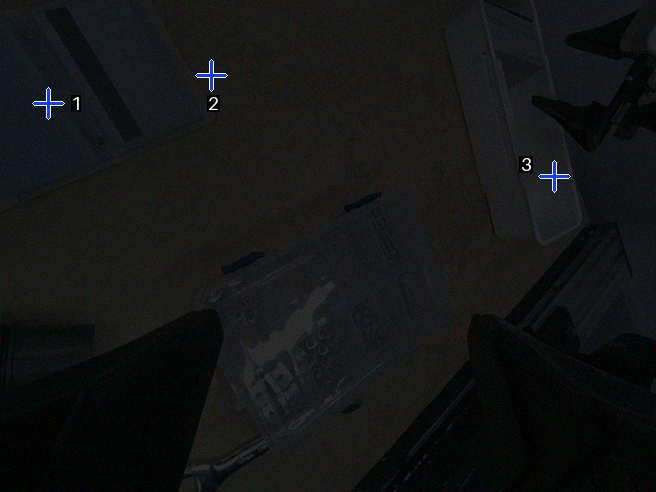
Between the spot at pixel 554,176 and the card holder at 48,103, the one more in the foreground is the card holder at 48,103.
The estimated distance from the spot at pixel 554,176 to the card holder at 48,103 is 49 cm.
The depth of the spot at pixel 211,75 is 35 cm.
